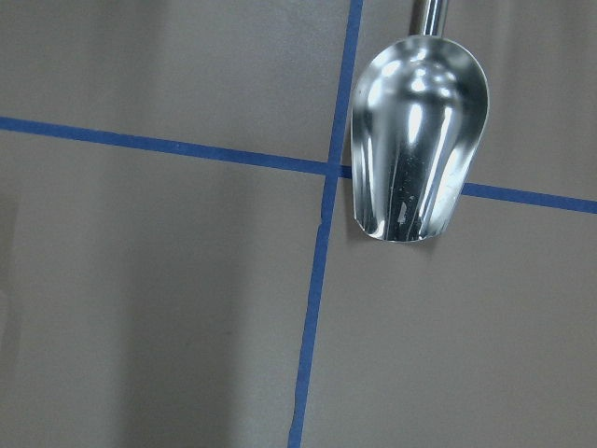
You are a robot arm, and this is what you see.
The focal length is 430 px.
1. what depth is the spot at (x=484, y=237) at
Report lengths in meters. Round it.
0.34 meters.
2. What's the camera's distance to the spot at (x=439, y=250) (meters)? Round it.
0.34 meters.
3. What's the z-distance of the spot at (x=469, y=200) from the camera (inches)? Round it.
14 inches.
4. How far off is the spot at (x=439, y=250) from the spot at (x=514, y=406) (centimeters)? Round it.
14 centimeters.
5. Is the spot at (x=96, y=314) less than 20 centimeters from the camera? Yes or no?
No.
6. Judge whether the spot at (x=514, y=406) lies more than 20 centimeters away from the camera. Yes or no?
Yes.
